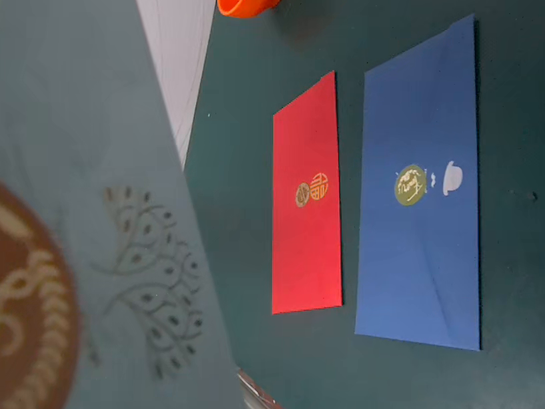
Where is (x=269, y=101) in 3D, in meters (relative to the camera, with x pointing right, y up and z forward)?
(-0.005, 0.115, 0.549)

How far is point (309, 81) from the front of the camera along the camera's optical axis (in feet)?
1.592

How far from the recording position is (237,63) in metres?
0.637

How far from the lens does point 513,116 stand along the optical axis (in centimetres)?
29.7

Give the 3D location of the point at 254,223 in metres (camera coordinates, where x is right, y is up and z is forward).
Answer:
(-0.022, -0.021, 0.526)

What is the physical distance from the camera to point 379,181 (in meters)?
0.379

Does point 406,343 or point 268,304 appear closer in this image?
point 406,343

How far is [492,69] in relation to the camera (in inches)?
12.43

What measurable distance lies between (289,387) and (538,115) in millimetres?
294

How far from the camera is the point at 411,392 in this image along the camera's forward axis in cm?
31.8

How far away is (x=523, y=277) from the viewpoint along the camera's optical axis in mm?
273

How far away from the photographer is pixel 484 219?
0.299 m

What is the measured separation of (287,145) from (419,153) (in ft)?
0.582

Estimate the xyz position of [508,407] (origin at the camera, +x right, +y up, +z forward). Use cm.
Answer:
(13.7, -11.1, 26.6)

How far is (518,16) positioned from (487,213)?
0.123 m

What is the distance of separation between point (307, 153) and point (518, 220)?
22.5 centimetres

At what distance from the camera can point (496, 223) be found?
293 mm

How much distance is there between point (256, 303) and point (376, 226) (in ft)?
0.590
